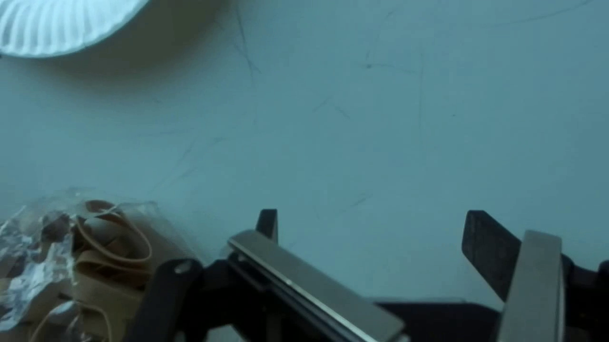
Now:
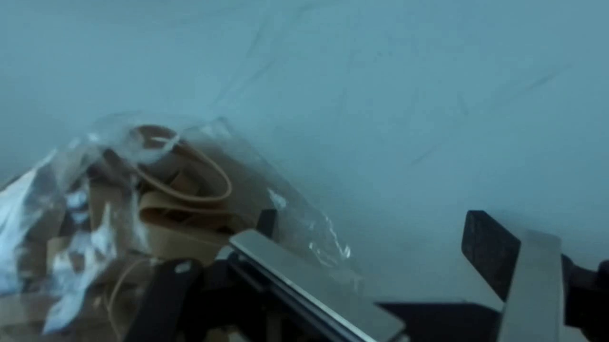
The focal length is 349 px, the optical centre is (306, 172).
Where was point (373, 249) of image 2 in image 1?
hidden
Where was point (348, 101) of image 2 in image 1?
[243, 199]
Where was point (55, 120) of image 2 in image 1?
[19, 189]
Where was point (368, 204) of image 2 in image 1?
hidden
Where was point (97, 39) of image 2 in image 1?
[70, 137]
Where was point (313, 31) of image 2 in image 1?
[221, 152]
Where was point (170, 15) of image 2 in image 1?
[126, 129]
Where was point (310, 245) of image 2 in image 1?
hidden
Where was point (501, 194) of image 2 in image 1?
[349, 276]
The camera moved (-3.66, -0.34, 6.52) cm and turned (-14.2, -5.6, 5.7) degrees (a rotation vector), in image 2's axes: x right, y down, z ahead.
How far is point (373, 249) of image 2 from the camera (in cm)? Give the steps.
Same point in image 1: hidden, so can't triangulate
Depth by eye ≈ 19.5 cm
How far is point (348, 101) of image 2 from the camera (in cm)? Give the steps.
Same point in image 1: (243, 199)
Lens distortion: small
Without the rotation = (243, 199) rotated by (14.2, 5.6, -5.7) degrees = (276, 117)
Parallax in x = 276 − 348 = -72 px
Pixels from centre = 276 − 306 = -30 px
Depth = (focal length × move right − pixels from centre × move ahead) / parallax = (349 × (-3.66) − (-30) × 6.52) / (-72) = (-1277.34 − (-195.6)) / (-72) = -1081.74 / (-72) = 15.0 cm
